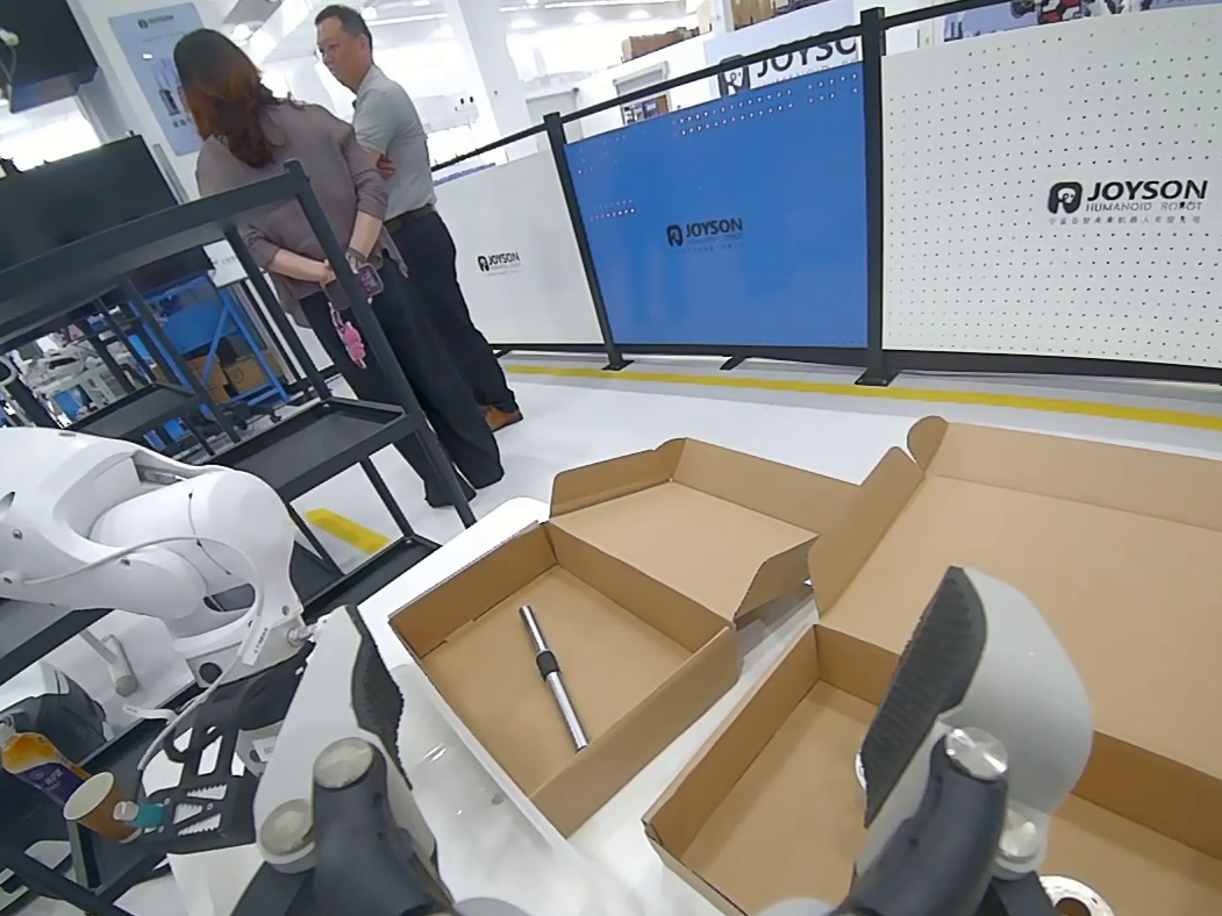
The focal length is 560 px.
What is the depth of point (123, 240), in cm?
57.1
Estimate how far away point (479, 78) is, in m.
3.211
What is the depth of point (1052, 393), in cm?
181.8
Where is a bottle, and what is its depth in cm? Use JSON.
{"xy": [36, 756], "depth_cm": 65.7}
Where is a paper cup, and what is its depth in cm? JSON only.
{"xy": [93, 803], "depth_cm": 65.6}
